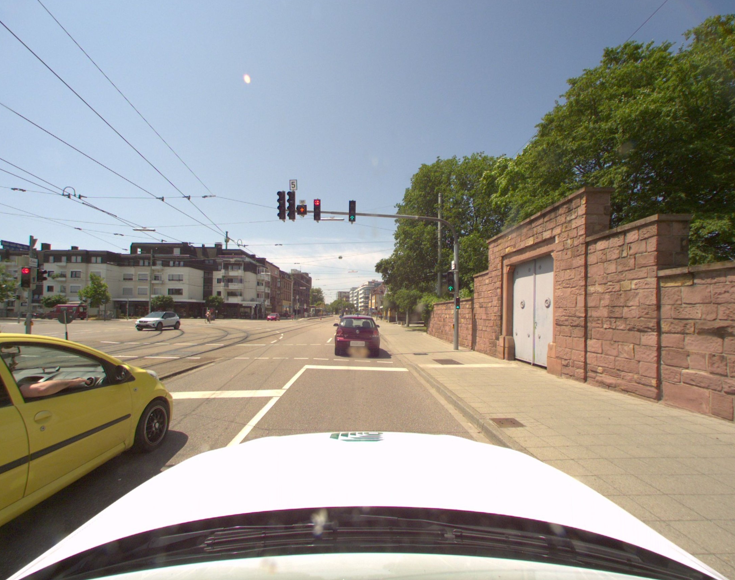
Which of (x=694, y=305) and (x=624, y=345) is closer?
(x=694, y=305)

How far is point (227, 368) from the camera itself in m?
8.71

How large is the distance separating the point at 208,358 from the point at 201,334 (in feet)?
42.4

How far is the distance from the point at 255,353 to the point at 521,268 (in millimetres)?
9390

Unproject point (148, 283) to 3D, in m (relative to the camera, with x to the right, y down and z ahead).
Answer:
(-42.80, -1.27, 61.78)

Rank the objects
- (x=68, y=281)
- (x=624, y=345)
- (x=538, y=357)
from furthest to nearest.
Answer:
(x=68, y=281)
(x=538, y=357)
(x=624, y=345)

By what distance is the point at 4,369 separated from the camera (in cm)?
208

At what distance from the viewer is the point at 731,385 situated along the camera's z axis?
4.17 metres

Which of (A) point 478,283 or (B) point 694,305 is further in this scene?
(A) point 478,283

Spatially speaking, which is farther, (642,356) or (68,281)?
(68,281)

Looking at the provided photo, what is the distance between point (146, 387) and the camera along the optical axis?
341cm

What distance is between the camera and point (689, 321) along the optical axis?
15.5ft

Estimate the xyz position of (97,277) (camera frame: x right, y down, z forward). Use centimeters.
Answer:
(-4380, -203, 5081)

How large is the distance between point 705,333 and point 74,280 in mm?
79335

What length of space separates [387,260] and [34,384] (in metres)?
23.4

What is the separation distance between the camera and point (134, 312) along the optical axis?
61.4 metres

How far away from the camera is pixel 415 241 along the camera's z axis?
75.6 feet

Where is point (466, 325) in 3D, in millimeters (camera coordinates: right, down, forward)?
(4151, 1544, 14039)

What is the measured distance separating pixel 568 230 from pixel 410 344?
9755mm

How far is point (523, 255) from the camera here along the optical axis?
369 inches

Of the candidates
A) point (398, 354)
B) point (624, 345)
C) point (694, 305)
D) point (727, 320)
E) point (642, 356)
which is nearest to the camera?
point (727, 320)

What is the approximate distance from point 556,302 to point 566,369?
1477 mm

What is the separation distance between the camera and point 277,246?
64.3 feet
